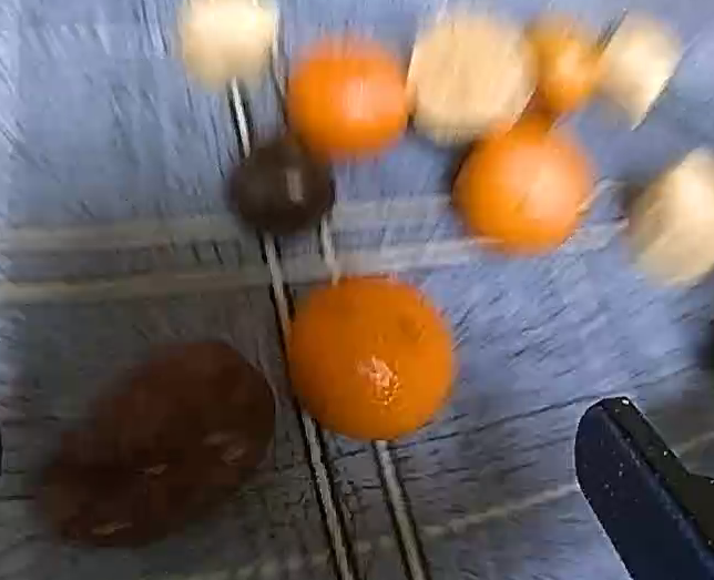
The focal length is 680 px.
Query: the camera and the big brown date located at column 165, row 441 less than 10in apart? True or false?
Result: true
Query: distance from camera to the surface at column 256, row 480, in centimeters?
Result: 14.7cm
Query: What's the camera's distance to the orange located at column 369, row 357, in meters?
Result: 0.140m
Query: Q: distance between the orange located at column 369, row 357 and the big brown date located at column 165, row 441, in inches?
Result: 1.8in
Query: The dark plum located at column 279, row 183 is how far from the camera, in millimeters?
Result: 162mm
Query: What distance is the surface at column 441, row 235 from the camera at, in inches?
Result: 7.6in
